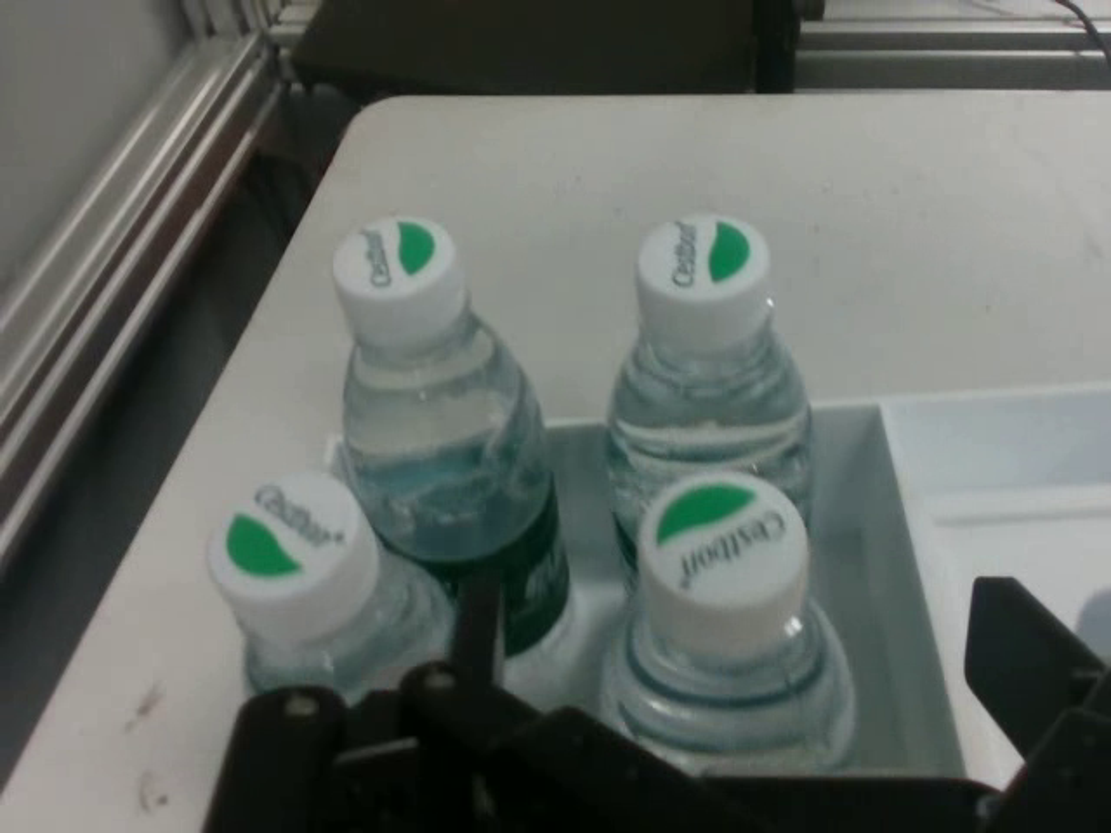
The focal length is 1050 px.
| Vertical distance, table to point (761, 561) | 7.5 inches |
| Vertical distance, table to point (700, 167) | 0.0 inches |
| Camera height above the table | 14.1 inches |
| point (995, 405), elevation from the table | 3.1 inches |
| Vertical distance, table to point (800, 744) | 5.5 inches |
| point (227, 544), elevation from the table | 7.5 inches |
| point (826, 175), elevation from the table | 0.0 inches |
